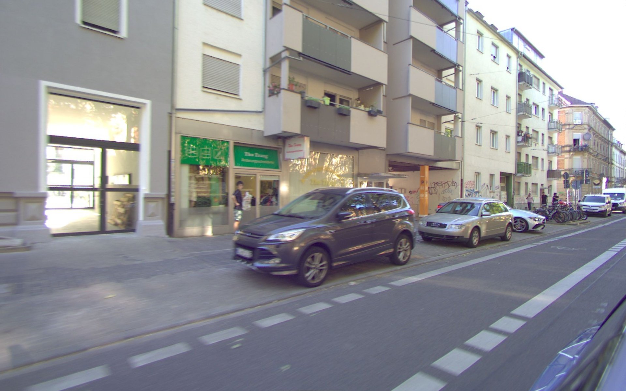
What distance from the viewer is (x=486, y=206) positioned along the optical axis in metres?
11.0

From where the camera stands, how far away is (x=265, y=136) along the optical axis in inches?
482

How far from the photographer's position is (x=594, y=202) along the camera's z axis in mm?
26336

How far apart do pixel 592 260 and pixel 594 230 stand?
32.6ft

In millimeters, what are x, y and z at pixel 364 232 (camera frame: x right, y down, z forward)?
(1096, 762, 6365)

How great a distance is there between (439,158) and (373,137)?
8.77m

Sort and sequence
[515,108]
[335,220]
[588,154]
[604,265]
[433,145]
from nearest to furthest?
[335,220] < [604,265] < [433,145] < [515,108] < [588,154]

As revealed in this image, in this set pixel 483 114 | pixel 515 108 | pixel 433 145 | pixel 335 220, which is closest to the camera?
pixel 335 220

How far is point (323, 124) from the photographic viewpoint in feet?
39.8

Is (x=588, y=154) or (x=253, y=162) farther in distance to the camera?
(x=588, y=154)

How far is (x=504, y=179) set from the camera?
29088mm

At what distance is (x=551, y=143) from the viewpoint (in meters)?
36.5

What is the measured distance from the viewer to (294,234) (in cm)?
540

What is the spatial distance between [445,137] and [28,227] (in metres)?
18.2

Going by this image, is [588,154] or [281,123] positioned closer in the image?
[281,123]

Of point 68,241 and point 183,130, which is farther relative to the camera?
point 183,130

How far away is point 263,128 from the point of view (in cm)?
1215

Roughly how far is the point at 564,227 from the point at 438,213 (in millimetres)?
10172

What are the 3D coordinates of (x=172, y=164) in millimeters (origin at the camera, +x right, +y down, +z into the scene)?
(-4165, -818, 9891)

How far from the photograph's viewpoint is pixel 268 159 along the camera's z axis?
12.5 m

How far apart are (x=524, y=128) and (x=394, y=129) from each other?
64.6 feet

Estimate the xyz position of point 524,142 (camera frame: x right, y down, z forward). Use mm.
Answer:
(19564, -4344, 29377)

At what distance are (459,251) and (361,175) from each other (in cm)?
747
